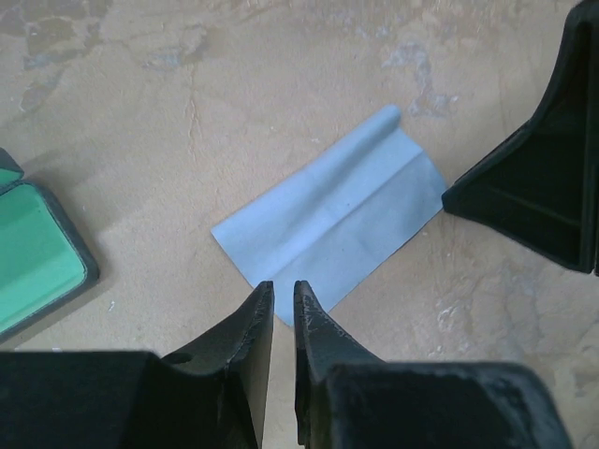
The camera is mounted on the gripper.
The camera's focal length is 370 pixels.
Operator: How long is the light blue cloth near <325, 226> at its longest point?
Robot: 0.138 metres
Operator: Camera-to-lid near <11, 172> range?
Robot: 0.178 metres
Operator: Would the light blue cloth near <325, 226> go between two walls 0.05 metres apart? (yes/no)
Robot: no
Operator: What's the as-the-crow-flies distance from the lid near <11, 172> to the light blue cloth near <325, 226>?
Robot: 0.166 metres
